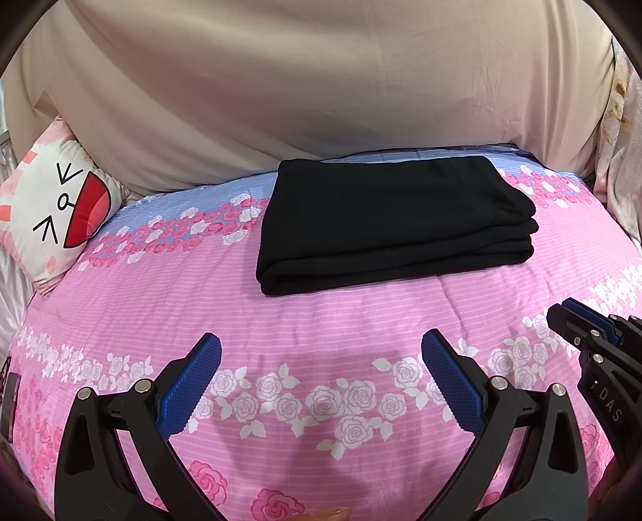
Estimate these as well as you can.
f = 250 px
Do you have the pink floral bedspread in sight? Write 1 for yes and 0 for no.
1
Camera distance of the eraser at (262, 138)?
Not in frame.
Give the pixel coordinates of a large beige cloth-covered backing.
(321, 80)
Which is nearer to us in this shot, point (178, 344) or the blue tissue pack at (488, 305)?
Can't see any blue tissue pack.
